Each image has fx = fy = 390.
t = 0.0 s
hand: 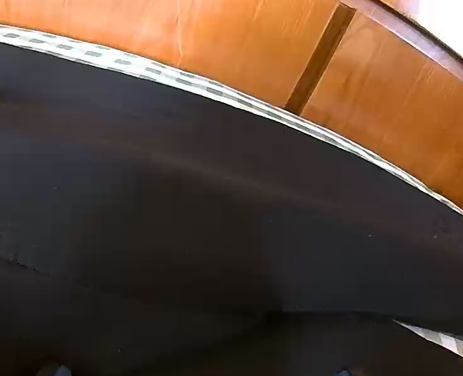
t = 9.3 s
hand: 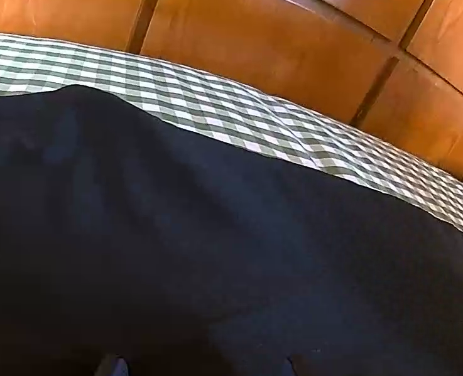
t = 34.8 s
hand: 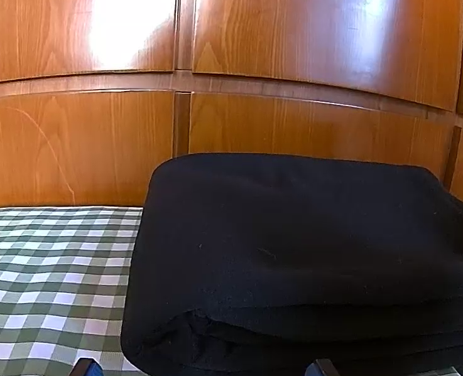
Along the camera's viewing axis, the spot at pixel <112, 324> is twenty-four centimetres out.
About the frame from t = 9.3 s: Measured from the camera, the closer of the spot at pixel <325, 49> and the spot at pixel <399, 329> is the spot at pixel <399, 329>.
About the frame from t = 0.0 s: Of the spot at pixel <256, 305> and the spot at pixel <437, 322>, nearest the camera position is the spot at pixel <256, 305>.
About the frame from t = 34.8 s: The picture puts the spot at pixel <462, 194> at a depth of fifty-one centimetres.
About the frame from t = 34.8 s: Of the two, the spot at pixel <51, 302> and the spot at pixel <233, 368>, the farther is the spot at pixel <51, 302>.
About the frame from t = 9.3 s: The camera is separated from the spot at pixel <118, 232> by eighteen centimetres.
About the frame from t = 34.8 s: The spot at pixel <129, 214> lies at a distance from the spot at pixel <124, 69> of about seventeen centimetres.
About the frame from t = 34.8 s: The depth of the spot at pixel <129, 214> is forty-two centimetres.
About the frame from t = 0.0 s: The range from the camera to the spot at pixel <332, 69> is forty-three centimetres.
